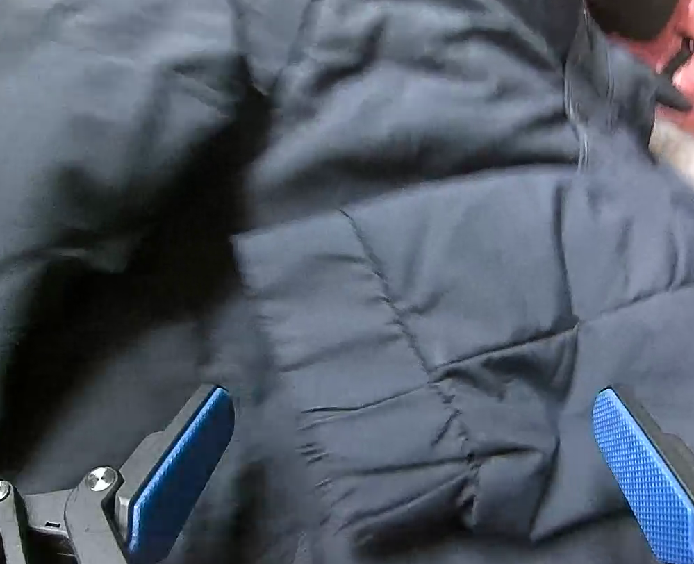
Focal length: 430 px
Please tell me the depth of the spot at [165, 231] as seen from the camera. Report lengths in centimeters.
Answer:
15.9
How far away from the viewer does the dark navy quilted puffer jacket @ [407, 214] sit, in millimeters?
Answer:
156
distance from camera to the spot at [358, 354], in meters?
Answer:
0.138
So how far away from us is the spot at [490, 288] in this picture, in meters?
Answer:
0.145
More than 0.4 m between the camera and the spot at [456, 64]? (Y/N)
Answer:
N
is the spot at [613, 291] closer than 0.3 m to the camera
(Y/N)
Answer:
Y
